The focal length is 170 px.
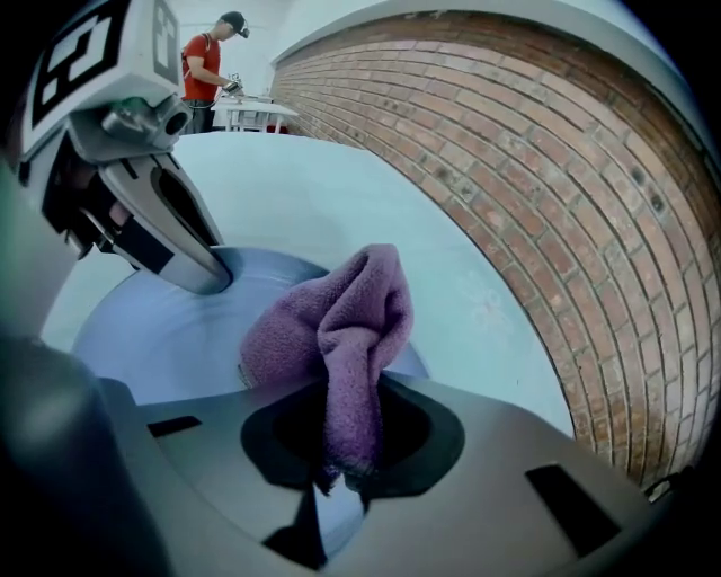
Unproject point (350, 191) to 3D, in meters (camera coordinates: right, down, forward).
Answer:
(-0.015, -0.177, 0.296)

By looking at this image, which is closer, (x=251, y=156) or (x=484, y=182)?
(x=251, y=156)

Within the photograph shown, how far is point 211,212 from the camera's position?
153 mm

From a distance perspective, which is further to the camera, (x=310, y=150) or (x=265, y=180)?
(x=310, y=150)

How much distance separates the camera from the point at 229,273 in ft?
0.344

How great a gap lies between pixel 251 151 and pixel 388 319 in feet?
1.408

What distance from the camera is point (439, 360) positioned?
159 millimetres

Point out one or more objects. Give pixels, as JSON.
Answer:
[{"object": "purple terry cloth", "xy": [338, 316]}, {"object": "round light-blue plate", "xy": [147, 338]}]

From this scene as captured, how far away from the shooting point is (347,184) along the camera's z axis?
30.9 centimetres

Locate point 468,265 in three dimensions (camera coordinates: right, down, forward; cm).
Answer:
(22.2, -4.0, 31.0)

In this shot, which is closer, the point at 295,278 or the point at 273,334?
the point at 273,334

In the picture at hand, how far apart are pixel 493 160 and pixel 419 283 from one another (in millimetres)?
418

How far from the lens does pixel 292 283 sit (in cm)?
13.6

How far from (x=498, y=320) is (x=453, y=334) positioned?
0.470 ft

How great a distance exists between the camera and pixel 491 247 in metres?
0.372

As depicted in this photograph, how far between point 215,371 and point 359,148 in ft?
2.930

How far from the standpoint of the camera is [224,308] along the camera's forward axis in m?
0.103

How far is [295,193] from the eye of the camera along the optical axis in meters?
0.229
